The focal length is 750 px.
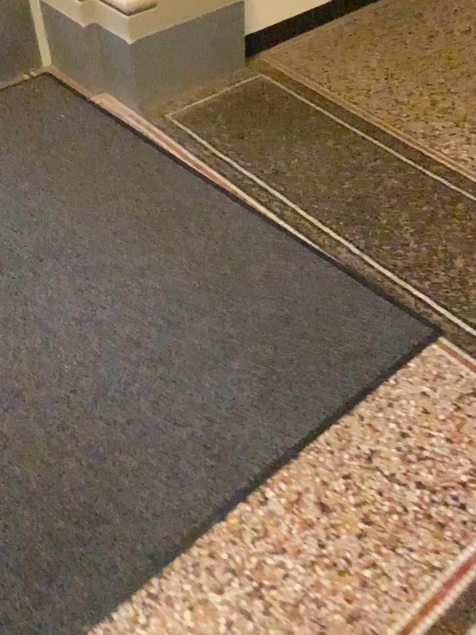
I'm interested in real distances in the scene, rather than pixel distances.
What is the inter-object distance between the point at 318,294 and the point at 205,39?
129 cm

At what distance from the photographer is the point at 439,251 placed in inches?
89.4

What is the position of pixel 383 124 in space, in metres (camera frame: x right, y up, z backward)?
(0.54, 0.72, -2.77)

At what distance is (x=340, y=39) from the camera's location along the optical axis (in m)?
3.25

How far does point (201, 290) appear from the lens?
2.15m

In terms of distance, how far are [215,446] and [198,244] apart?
29.1 inches

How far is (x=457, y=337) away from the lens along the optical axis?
6.62 feet

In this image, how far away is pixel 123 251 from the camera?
7.48 ft

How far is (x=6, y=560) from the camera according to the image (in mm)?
1607

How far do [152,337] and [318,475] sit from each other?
1.96ft

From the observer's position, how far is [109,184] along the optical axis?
2.52m

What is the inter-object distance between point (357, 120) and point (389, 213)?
554mm

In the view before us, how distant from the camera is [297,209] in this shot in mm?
2423

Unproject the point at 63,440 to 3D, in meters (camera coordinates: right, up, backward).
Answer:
(-0.41, -0.29, -1.81)

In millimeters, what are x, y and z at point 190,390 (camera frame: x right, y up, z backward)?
(-118, -183, -1910)

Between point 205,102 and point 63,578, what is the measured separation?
1.89m

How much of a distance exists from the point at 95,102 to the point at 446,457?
6.31ft

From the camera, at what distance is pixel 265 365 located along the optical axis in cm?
196
